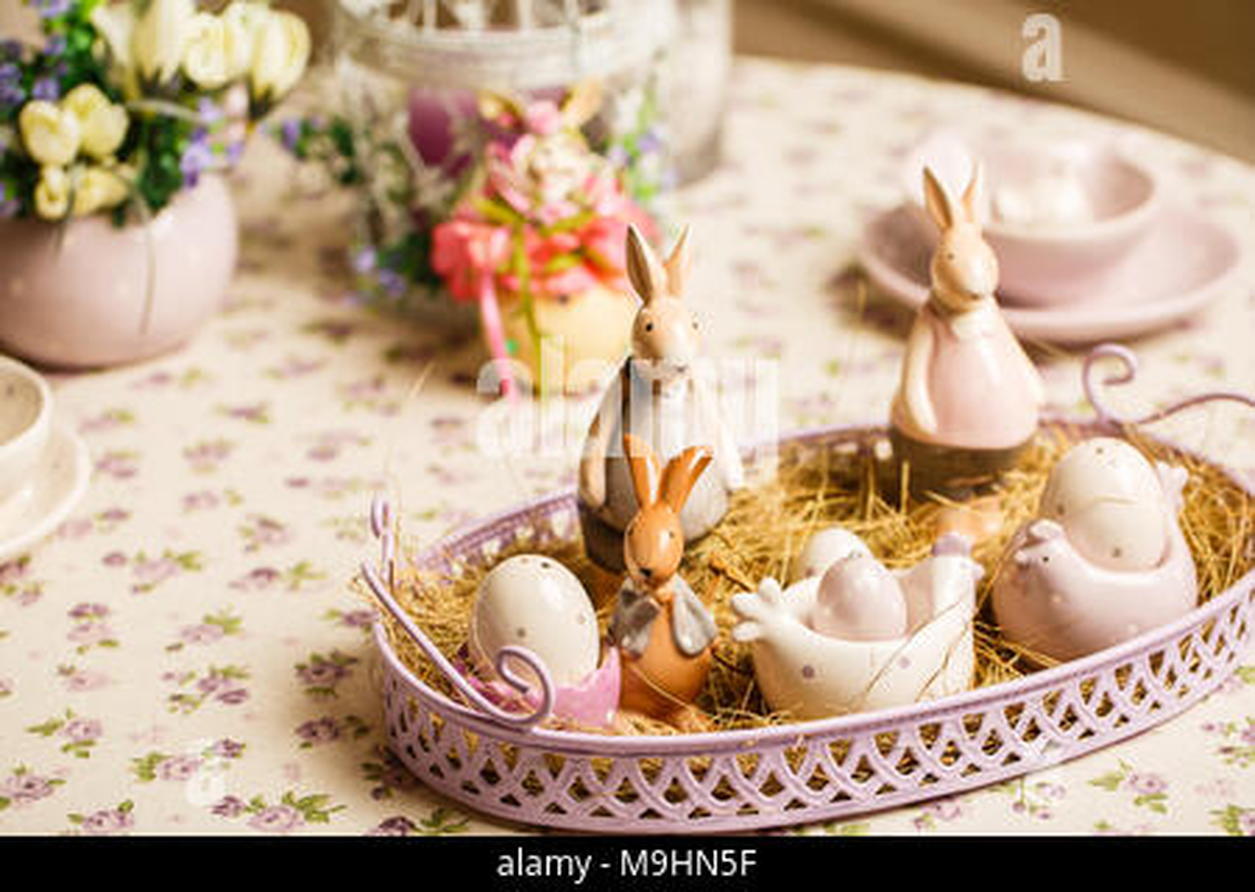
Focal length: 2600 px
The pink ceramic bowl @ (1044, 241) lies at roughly 44.8 inches from the camera.
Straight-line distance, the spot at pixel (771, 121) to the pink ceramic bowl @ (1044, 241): 12.7 inches.
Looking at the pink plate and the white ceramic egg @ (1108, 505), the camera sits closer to the white ceramic egg.
